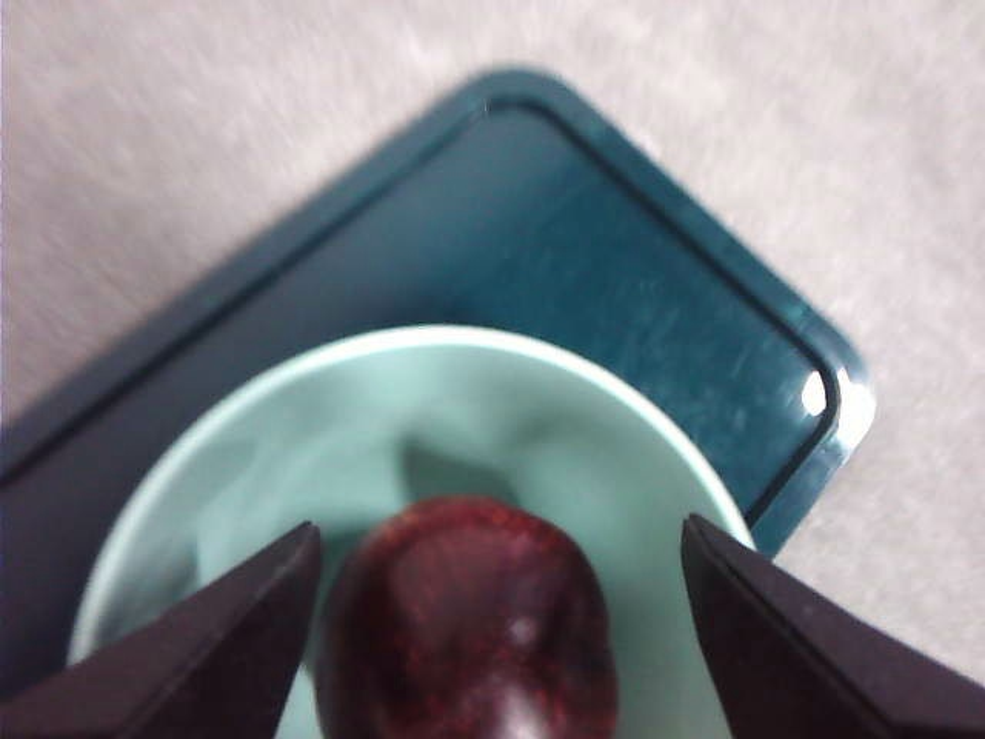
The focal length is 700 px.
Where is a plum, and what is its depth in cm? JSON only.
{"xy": [470, 624], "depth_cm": 11.7}
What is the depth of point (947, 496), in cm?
21.5
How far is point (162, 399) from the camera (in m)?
0.180
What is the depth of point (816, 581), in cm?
19.9
